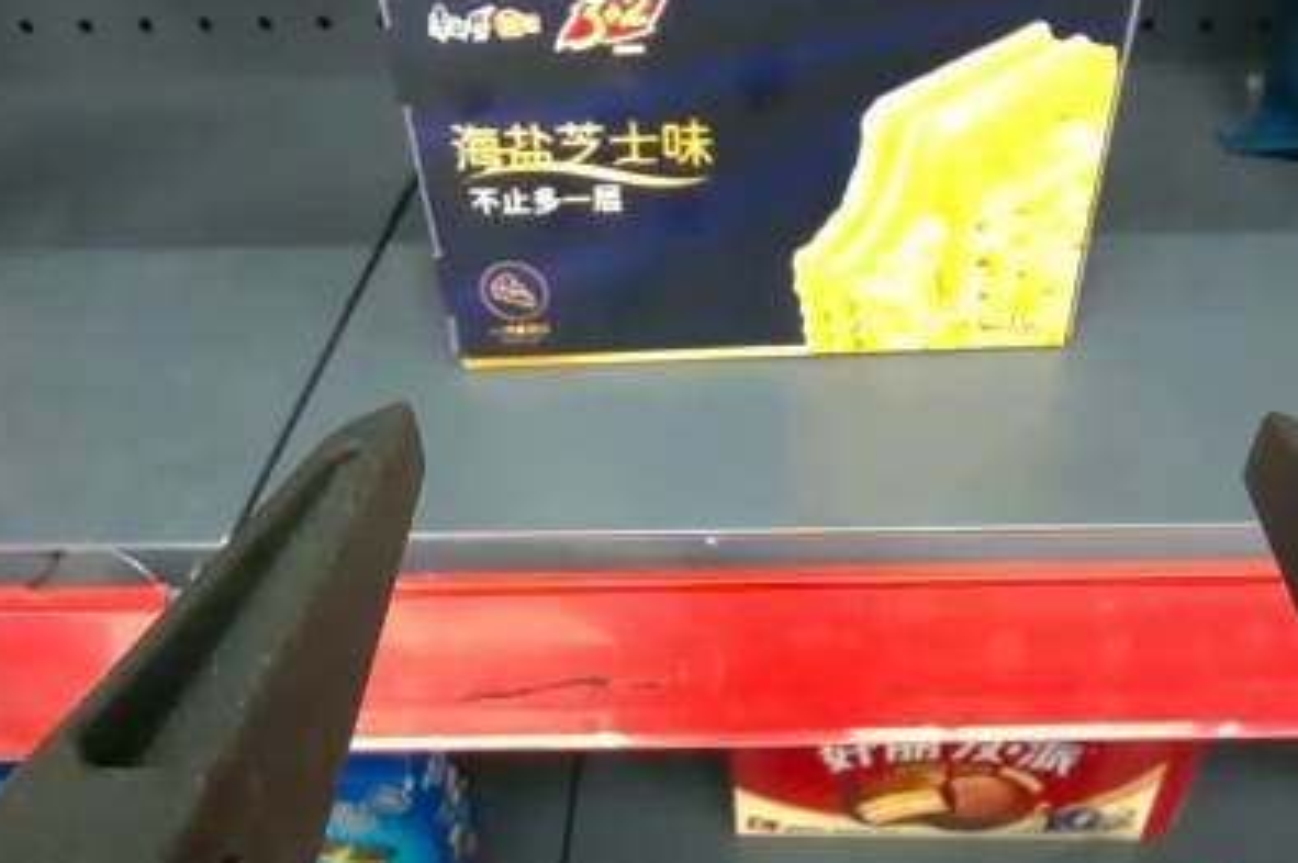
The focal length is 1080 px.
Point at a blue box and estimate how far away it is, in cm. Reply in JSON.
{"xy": [756, 133], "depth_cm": 24.0}
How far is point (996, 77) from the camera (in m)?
0.234
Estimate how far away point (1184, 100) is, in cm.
40.6
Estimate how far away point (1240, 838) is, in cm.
60.8
